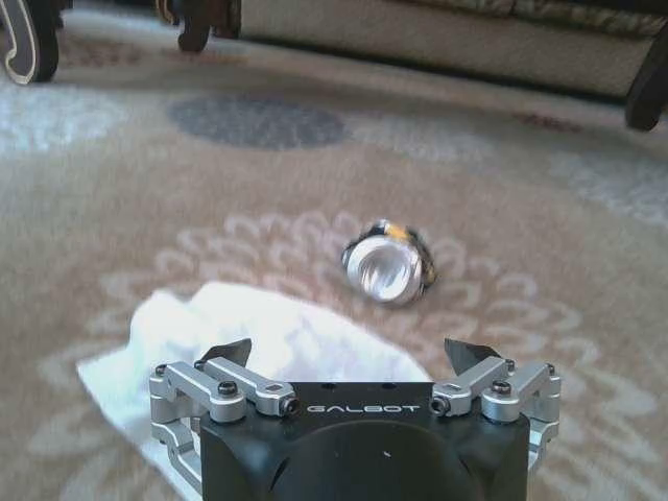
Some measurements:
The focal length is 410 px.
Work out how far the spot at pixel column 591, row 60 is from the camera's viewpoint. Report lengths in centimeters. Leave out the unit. 154.4
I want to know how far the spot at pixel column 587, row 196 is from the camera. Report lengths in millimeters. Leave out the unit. 689
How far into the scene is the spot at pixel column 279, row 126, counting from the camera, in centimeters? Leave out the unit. 79.8
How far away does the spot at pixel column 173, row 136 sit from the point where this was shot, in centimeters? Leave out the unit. 68.1
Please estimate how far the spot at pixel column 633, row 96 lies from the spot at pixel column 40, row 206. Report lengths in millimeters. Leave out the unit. 1574
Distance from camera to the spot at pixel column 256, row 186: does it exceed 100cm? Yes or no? No
